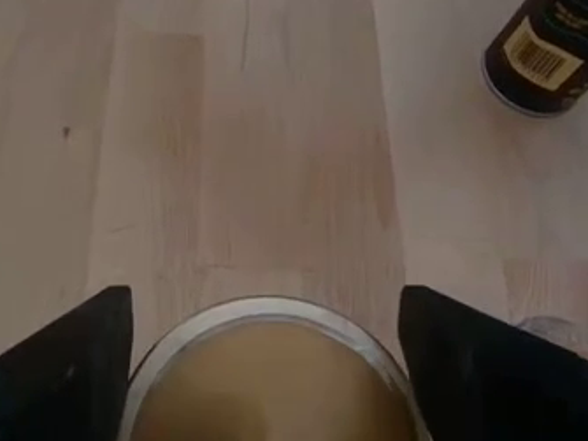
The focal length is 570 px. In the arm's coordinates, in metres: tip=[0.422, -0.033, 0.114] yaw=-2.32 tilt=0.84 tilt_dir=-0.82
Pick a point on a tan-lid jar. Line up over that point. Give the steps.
Tan-lid jar: pixel (274, 419)
Where the gripper would land: (269, 312)
Offset right in the picture ~ 0.000 m
Offset up in the picture ~ -0.019 m
Picture right, in the arm's axes = (cos(yaw), sin(yaw)) = (cos(-2.32), sin(-2.32)) = (-0.681, -0.732)
Picture up, in the arm's axes = (-sin(yaw), cos(yaw)) = (0.732, -0.681)
Move = offset right * picture right + offset up * picture up = 0.000 * (-0.681, -0.732) + (-0.019) * (0.732, -0.681) = (-0.014, 0.013) m
Goal = tip + move = (0.422, -0.033) + (-0.014, 0.013) = (0.408, -0.020) m
Distance to move = sqrt((-0.014)**2 + 0.013**2) = 0.019 m
Lined up already (within 0.02 m)? 0.019 < 0.02, so yes
